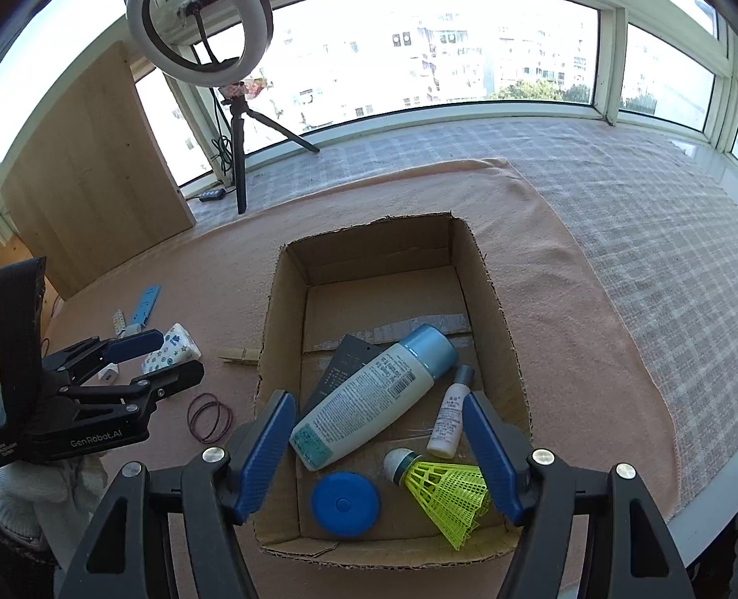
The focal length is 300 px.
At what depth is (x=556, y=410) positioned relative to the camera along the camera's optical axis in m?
0.200

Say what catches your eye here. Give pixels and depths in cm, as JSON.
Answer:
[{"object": "blue round lid", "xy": [345, 504], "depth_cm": 17.6}, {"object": "yellow shuttlecock", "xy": [439, 491], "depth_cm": 14.7}, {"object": "cardboard box", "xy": [272, 318], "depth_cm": 23.5}, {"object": "blue-capped bottle", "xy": [370, 397], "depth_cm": 20.8}, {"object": "small white bottle", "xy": [449, 417], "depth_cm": 19.4}]

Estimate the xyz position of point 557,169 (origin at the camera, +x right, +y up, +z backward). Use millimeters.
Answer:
(296, 212, -383)

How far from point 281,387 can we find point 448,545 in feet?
0.562

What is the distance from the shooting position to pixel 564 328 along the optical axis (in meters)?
0.237

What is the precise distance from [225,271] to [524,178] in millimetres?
431

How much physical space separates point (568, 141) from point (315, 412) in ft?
2.019

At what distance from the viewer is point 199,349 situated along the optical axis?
312mm

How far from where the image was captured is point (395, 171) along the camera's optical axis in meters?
0.437

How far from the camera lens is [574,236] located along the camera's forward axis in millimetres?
299

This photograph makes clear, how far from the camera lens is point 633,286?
0.244 meters

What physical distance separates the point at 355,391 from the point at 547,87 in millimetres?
747

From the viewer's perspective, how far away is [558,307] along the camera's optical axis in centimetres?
25.1

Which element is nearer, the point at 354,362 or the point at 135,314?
the point at 354,362

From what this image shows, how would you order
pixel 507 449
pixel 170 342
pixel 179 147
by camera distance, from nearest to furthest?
pixel 507 449, pixel 170 342, pixel 179 147

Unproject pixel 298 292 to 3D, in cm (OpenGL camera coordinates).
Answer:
(-6.9, 0.7, -29.1)

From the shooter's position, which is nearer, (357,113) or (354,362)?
(354,362)

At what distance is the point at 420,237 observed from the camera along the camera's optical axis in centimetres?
27.8
